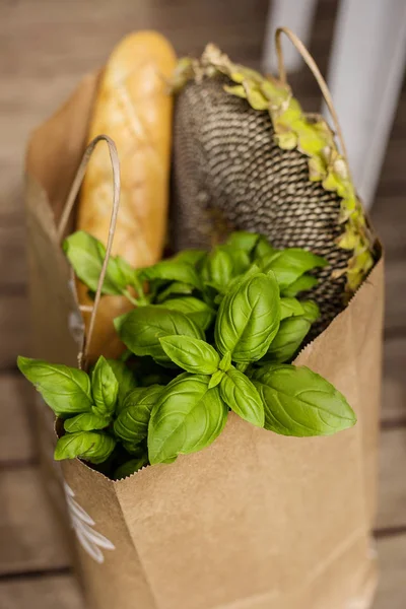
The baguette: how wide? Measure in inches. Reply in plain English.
Best guess: 3.2 inches.
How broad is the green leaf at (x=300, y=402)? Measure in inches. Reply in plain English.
Something like 1.9 inches.
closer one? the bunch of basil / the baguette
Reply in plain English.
The bunch of basil is closer.
